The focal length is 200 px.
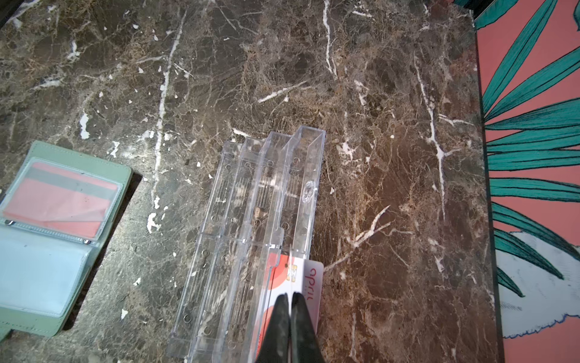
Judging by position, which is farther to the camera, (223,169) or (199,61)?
(199,61)

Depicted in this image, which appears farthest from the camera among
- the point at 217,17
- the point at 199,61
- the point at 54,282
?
the point at 217,17

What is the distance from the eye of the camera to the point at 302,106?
30.1 cm

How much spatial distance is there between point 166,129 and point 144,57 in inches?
4.17

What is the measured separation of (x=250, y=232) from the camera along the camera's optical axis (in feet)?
0.800

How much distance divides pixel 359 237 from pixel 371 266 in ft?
0.117

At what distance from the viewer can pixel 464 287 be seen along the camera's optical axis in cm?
27.7

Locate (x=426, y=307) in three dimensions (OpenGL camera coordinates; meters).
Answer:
(0.177, -0.143, -0.260)

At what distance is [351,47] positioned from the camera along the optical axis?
34.9 cm

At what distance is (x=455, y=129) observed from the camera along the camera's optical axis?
1.134ft

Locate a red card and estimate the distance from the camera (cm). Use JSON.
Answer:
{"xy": [59, 201], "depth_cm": 20.8}

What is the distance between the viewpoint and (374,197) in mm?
286

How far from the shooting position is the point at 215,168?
255mm

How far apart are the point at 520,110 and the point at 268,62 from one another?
0.423 metres

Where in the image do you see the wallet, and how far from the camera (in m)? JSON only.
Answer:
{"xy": [124, 188], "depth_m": 0.222}

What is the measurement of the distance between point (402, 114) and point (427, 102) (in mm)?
61

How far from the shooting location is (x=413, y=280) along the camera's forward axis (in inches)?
10.47

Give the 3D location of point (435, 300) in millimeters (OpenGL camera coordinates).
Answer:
(192, -137, -265)

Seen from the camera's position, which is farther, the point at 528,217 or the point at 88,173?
the point at 528,217
